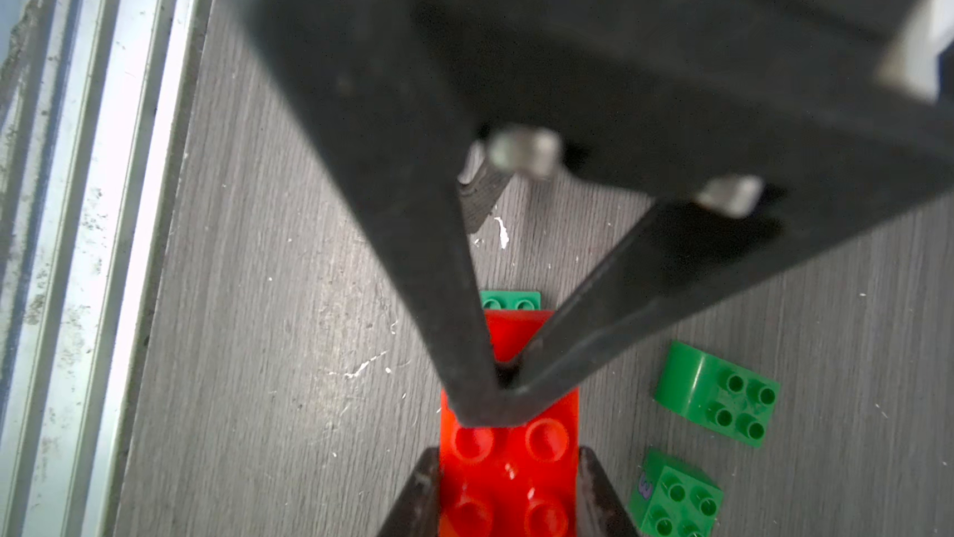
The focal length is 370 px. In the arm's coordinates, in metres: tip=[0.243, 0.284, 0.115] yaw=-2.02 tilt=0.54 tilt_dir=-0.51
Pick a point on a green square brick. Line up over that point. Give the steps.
Green square brick: at (677, 498)
Where the gripper would land: (518, 466)
Gap right in the picture ~ 0.078 m
Gap up in the picture ~ -0.051 m
Picture right, in the arm's axes = (cos(yaw), sin(yaw)) = (cos(-2.02), sin(-2.02)) = (-0.434, -0.901)
Picture up, in the arm's axes = (-sin(yaw), cos(yaw)) = (0.901, -0.434)
Move = gap right * picture right + gap up * picture up = 0.078 * (-0.434, -0.901) + (-0.051) * (0.901, -0.434) = (-0.080, -0.048) m
Goal = tip + move = (0.243, 0.284) + (-0.080, -0.048) = (0.163, 0.236) m
Length of the move = sqrt((-0.080)**2 + (-0.048)**2) = 0.093 m
Lined up already (within 0.02 m)? 0.093 >= 0.02, so no
